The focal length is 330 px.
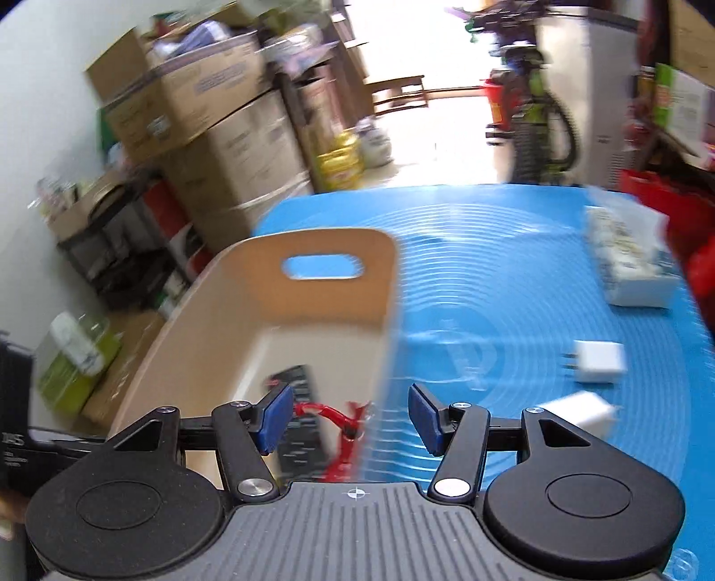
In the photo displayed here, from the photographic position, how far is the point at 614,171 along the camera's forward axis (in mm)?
1015

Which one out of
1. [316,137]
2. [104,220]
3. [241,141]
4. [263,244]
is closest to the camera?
[263,244]

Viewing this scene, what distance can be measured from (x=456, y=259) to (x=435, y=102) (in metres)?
2.69

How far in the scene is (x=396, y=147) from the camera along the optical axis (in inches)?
71.53

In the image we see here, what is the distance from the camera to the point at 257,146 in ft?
3.04

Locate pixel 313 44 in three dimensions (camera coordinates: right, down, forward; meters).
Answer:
(-0.197, -1.255, 1.167)

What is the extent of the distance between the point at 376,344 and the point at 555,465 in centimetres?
29.4

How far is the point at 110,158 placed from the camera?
0.88 metres

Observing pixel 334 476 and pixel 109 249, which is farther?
pixel 109 249

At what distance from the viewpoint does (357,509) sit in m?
0.05

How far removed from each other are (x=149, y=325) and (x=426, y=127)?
2.00m

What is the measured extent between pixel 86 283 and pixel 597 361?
55.14 inches

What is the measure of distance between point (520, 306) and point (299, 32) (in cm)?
152.0

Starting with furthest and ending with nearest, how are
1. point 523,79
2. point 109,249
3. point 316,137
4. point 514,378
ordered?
1. point 316,137
2. point 109,249
3. point 523,79
4. point 514,378

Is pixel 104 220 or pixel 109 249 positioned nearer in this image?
pixel 104 220

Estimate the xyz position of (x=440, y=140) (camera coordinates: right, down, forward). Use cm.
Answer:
(51.0, -106.6, 179.7)

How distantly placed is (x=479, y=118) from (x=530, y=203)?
2.02 meters

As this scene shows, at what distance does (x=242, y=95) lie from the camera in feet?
2.69

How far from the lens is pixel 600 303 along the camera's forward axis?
31.0cm

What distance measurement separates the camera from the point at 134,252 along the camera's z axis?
102.6 cm

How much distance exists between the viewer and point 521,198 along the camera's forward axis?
0.47 metres

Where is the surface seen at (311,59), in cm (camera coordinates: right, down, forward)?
(-18.6, -105.1, 107.3)
